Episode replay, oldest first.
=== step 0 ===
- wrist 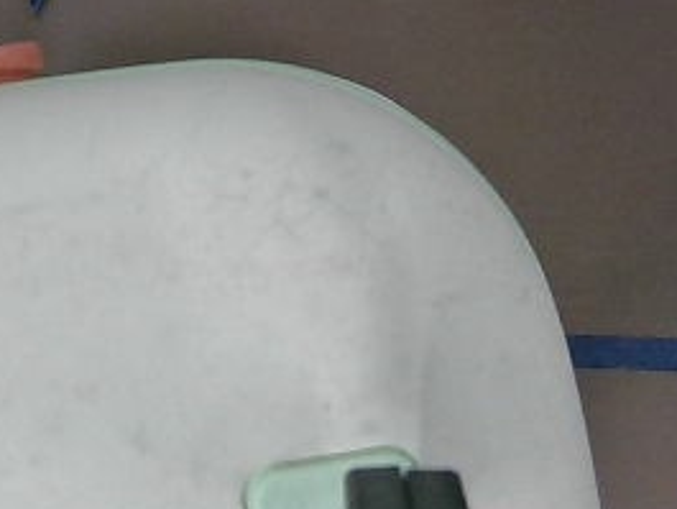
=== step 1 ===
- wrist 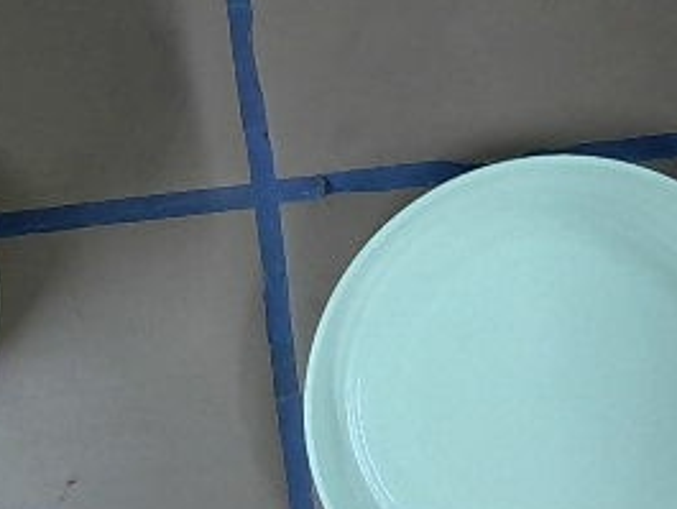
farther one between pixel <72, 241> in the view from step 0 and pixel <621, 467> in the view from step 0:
pixel <621, 467> in the view from step 0
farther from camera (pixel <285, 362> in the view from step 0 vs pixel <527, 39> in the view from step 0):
pixel <527, 39> in the view from step 0
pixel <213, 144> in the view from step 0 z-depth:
17.4 centimetres
